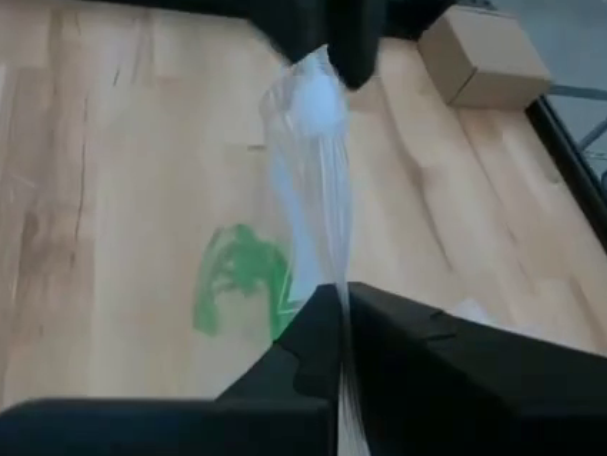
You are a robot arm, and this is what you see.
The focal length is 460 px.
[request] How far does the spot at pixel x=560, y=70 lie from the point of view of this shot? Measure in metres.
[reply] Approximately 2.15 m
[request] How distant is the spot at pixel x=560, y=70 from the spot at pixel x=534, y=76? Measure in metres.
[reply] Approximately 2.01 m
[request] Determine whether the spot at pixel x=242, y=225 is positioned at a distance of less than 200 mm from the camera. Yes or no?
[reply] No
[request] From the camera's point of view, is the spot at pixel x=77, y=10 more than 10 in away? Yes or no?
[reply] Yes
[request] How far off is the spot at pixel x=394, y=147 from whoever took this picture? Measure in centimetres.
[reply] Approximately 44 cm
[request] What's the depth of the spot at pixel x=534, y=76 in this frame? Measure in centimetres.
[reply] Approximately 48 cm
